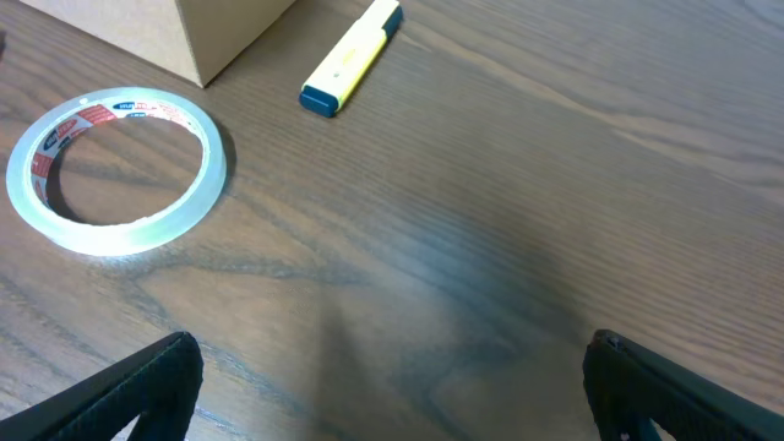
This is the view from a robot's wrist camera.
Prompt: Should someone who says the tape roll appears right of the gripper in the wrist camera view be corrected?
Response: yes

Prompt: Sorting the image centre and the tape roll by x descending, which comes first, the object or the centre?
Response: the centre

